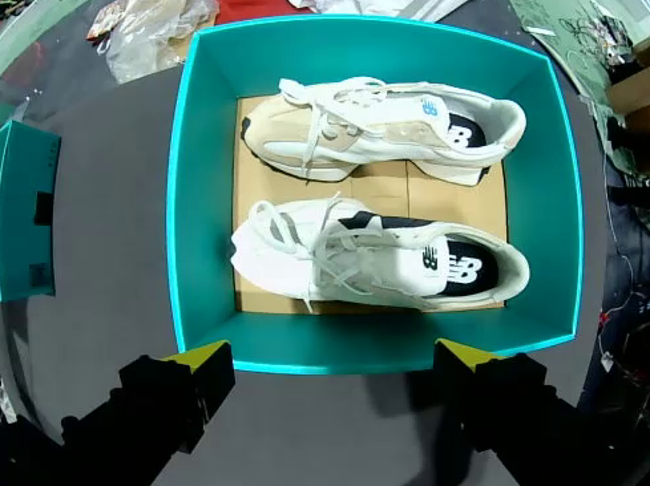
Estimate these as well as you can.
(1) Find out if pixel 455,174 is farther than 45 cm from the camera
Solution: no
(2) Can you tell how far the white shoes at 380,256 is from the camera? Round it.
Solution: about 23 cm
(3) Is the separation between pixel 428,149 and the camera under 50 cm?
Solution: yes
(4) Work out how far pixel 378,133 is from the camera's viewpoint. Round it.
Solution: about 22 cm
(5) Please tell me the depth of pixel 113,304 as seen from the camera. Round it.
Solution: about 34 cm
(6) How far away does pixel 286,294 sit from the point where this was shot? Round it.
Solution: about 27 cm
